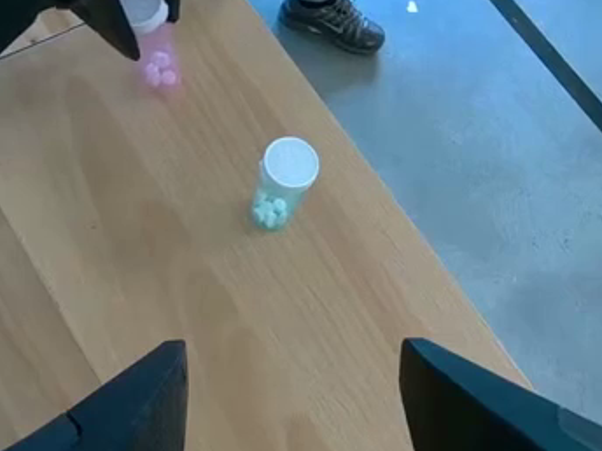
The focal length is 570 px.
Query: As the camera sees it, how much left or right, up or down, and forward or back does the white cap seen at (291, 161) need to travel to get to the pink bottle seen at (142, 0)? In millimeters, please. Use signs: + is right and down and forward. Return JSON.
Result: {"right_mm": -78, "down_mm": -96, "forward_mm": 42}
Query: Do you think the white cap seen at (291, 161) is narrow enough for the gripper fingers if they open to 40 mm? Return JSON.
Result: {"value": true}
